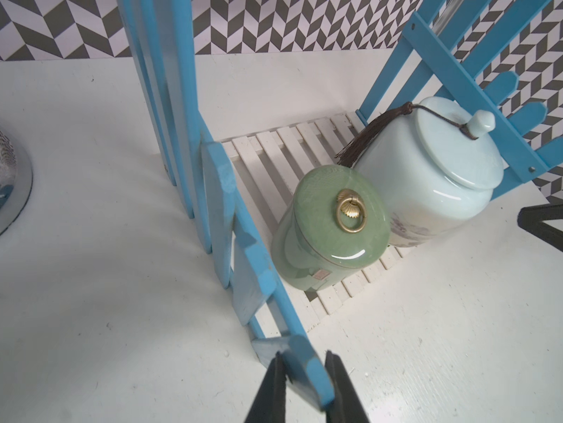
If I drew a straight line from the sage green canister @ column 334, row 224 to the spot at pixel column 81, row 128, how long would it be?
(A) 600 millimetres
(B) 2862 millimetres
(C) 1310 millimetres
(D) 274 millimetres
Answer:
(D) 274 millimetres
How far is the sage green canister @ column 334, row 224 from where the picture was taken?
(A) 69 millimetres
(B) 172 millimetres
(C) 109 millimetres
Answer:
(B) 172 millimetres
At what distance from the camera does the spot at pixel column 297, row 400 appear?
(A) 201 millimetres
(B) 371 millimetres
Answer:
(A) 201 millimetres
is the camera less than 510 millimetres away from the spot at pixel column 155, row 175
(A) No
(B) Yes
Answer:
(B) Yes
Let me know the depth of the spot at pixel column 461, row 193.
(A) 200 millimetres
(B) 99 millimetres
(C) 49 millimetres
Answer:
(A) 200 millimetres
